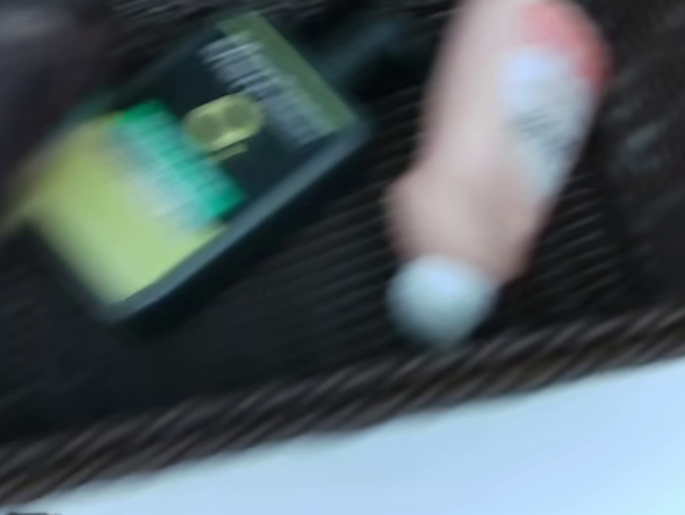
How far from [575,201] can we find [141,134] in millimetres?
155

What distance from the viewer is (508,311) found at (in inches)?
14.69

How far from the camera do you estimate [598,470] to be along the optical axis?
364mm

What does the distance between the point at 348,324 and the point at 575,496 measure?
9.7cm

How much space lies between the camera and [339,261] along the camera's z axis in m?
0.38

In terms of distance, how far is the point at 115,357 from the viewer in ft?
1.24

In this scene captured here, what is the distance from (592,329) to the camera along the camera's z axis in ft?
0.92

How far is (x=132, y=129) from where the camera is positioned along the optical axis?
1.187 ft

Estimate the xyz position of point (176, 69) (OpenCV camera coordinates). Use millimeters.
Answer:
(-57, -64, 369)

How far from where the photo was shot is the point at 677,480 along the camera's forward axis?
0.36 m

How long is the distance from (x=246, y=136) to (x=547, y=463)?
0.497ft

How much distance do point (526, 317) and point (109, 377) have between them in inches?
5.78

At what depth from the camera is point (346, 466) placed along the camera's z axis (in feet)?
1.20

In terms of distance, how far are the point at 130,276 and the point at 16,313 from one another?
0.191 ft

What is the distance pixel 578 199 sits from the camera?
384mm

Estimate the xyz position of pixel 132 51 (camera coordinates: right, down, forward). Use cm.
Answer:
(-7.6, -7.4, 39.1)

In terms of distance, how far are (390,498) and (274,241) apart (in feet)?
0.32

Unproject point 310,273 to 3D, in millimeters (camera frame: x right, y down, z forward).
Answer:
(-12, 6, 382)
